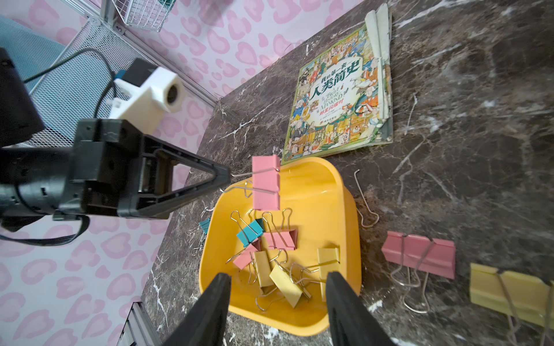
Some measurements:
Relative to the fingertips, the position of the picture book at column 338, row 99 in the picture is higher.
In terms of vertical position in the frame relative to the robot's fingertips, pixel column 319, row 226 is further up.
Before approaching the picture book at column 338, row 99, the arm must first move 10.3 cm to the right and 4.8 cm up.
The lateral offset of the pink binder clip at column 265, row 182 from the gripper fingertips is 1.0 cm to the left.
